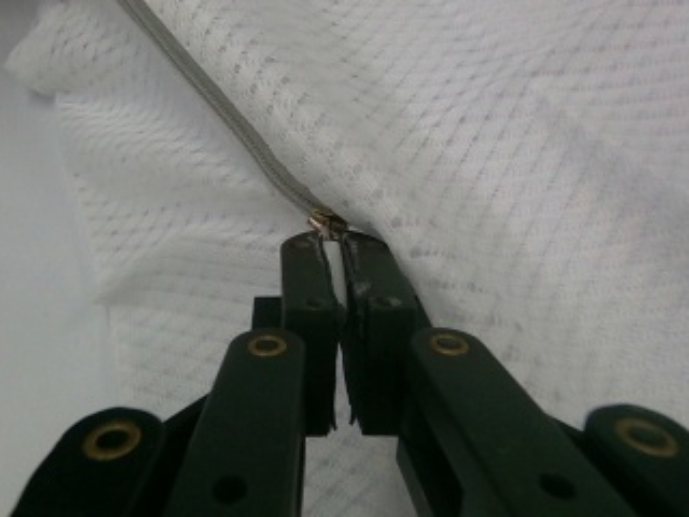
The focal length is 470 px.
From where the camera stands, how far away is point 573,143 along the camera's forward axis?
0.134 metres

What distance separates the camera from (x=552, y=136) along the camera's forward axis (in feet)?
0.446

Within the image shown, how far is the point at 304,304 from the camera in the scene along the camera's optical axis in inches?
3.02

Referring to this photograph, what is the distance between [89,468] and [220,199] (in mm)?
99

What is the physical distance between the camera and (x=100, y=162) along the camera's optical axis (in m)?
0.165

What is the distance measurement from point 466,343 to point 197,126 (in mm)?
116

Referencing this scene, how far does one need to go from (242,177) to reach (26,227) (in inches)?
3.72

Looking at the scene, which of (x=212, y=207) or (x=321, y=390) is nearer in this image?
(x=321, y=390)

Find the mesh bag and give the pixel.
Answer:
(547, 184)

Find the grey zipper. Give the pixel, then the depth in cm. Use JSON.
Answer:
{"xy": [214, 106], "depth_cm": 13.2}

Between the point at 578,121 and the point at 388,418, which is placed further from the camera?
the point at 578,121

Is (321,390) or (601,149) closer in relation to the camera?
(321,390)

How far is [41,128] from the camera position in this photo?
183mm

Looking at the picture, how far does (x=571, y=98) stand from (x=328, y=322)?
10.7cm

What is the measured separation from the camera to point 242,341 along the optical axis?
0.071 metres

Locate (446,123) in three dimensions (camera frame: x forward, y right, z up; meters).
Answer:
(0.144, 0.030, 0.041)

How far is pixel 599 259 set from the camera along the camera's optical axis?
0.403 feet

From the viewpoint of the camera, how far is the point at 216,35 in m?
0.103

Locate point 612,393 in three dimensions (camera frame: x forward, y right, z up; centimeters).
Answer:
(11.1, 6.0, -3.0)
